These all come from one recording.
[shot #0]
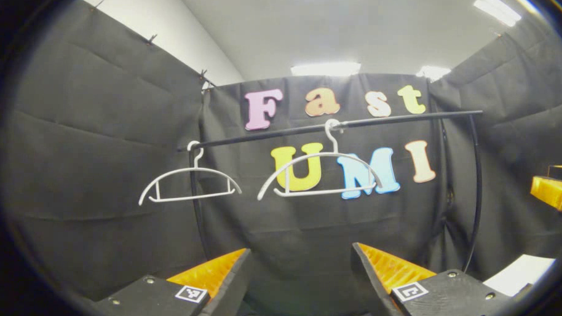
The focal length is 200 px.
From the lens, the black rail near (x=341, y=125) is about 50.4 cm away.
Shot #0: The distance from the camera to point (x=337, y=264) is 95.0 cm.
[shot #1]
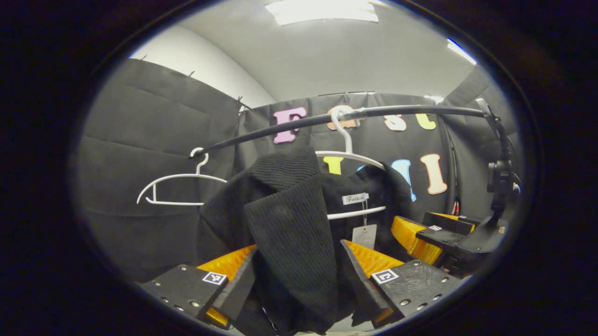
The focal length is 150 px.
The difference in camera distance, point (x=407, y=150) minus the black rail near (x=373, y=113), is 57.2 cm.
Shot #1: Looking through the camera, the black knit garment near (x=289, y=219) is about 10.8 cm away.
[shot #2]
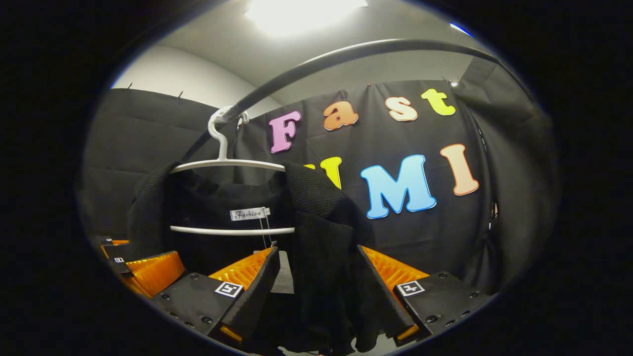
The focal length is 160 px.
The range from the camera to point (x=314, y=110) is 105.0 cm.
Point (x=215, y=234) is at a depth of 15.1 cm.
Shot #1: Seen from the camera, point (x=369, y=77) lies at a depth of 196.9 cm.
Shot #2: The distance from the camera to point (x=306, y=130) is 101.6 cm.
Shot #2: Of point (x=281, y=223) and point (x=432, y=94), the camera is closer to point (x=281, y=223).
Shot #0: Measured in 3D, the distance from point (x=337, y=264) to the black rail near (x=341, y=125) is 92.7 cm.
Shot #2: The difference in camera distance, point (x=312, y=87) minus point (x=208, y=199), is 215.0 cm.
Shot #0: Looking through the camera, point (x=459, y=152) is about 85.0 cm away.
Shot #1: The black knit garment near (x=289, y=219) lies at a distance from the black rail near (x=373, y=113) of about 24.6 cm.
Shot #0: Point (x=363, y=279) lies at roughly 10.5 cm from the camera.
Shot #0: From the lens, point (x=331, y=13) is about 182.4 cm away.
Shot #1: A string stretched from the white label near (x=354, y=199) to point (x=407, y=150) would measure 85.3 cm.
